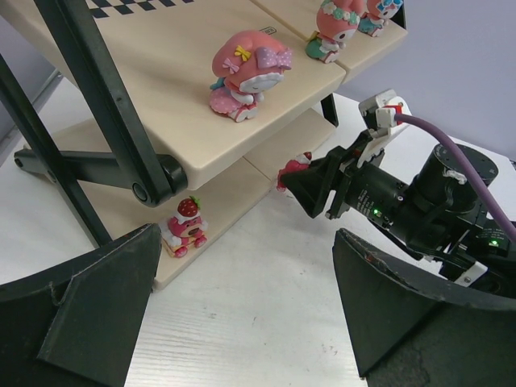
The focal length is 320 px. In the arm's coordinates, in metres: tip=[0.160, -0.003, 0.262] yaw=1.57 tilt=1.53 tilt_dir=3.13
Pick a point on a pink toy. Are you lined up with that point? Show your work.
Pink toy: pixel (251, 62)
Spot straight below the gripper: (171, 344)
Offset right in the image ≈ -0.009 m (as if seen from straight overhead; perspective puts the point's pixel right of the landing spot)
Offset up in the image ≈ 0.102 m
Image right, in the arm's axes = (cos(yaw), sin(yaw)) = (cos(1.57), sin(1.57)) = (0.001, 1.000)
Image up, in the arm's axes = (-sin(yaw), cos(yaw)) = (-1.000, 0.001)
Move = offset right × image right + offset up × image up = -0.009 × (0.001, 1.000) + 0.102 × (-1.000, 0.001) = (-0.102, -0.009) m
Goal = tip + move = (0.160, -0.003) + (-0.102, -0.009) = (0.058, -0.012) m
Distance to move = √((-0.102)² + (-0.009)²) = 0.102 m
Lined up (within 0.02 m)? 0.102 ≥ 0.02, so no
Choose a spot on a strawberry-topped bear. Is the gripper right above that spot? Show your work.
Strawberry-topped bear: pixel (183, 230)
Spot straight below the gripper: (171, 344)
Offset right in the image ≈ -0.014 m (as if seen from straight overhead; perspective puts the point's pixel right of the landing spot)
Offset up in the image ≈ 0.101 m
Image right, in the arm's axes = (cos(yaw), sin(yaw)) = (cos(1.57), sin(1.57)) = (0.001, 1.000)
Image up, in the arm's axes = (-sin(yaw), cos(yaw)) = (-1.000, 0.001)
Move = offset right × image right + offset up × image up = -0.014 × (0.001, 1.000) + 0.101 × (-1.000, 0.001) = (-0.101, -0.014) m
Goal = tip + move = (0.160, -0.003) + (-0.101, -0.014) = (0.059, -0.017) m
Distance to move = √((-0.101)² + (-0.014)²) = 0.102 m
Lined up (within 0.02 m)? 0.102 ≥ 0.02, so no
